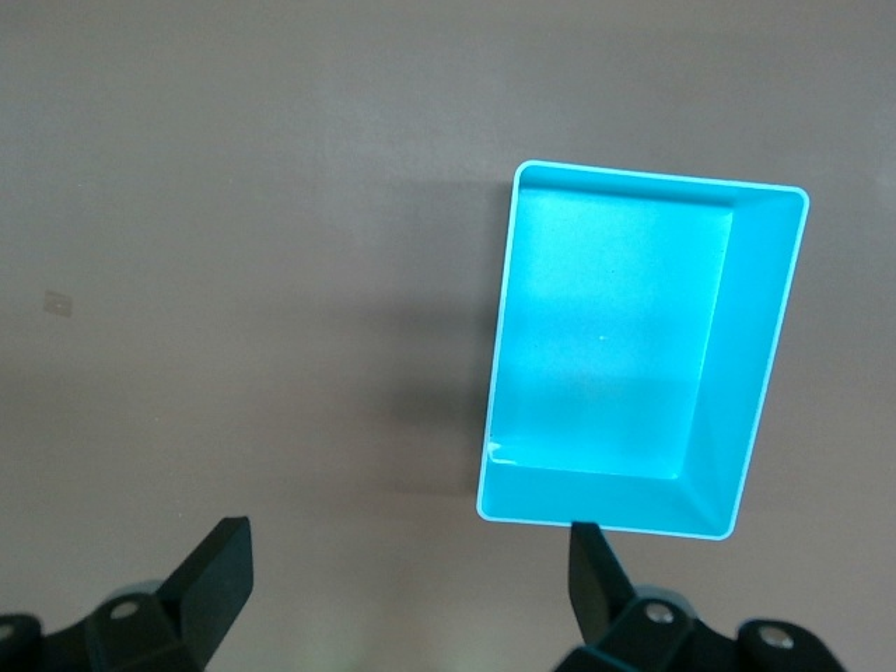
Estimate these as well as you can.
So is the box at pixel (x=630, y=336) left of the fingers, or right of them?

Right.

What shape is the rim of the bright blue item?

The rim is a rectangle with rounded corners.

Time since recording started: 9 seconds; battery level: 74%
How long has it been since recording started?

9 seconds

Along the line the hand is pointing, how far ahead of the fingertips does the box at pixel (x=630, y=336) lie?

~15.8 inches.

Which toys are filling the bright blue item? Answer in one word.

None

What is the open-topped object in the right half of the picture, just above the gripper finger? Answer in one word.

Box

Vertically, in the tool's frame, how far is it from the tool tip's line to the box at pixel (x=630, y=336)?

Up: 0.6 inches.

